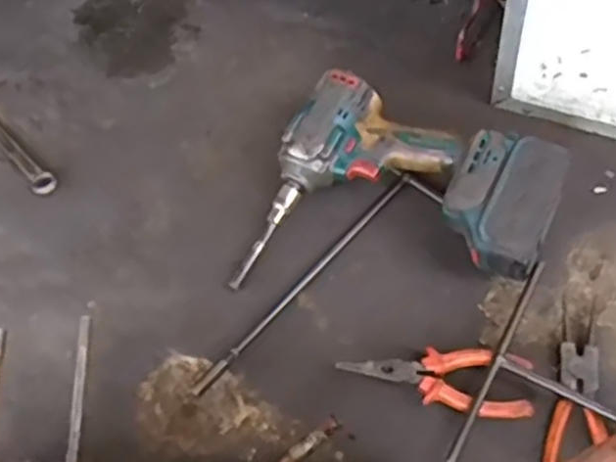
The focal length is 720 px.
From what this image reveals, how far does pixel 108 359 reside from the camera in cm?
65.1

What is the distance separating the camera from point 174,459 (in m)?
0.59

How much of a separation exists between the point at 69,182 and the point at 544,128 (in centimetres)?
49.7

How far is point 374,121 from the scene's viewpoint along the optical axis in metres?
0.68

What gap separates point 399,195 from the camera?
709 mm

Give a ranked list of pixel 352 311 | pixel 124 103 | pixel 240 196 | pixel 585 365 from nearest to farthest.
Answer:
pixel 585 365
pixel 352 311
pixel 240 196
pixel 124 103

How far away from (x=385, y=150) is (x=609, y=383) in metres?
0.28

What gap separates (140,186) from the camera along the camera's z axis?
751 millimetres

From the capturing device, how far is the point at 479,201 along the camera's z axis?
0.61m

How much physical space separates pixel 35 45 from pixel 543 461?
0.74 meters

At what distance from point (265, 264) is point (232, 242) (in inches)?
1.84

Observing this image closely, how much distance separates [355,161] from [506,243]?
0.16m

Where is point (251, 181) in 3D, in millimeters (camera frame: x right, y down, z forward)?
(-58, -50, 734)

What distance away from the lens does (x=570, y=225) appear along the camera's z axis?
66.7cm

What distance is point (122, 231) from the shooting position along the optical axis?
725 mm

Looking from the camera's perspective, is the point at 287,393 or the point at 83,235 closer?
the point at 287,393

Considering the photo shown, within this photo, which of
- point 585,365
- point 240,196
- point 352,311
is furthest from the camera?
point 240,196

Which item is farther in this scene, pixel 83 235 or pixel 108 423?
pixel 83 235

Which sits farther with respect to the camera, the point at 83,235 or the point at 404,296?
the point at 83,235

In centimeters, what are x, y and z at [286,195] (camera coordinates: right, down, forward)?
(-2.0, -3.4, 68.4)

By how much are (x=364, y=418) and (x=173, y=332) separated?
19.1cm

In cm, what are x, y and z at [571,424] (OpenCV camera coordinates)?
(20.7, 15.2, 56.3)

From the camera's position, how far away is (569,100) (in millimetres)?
698
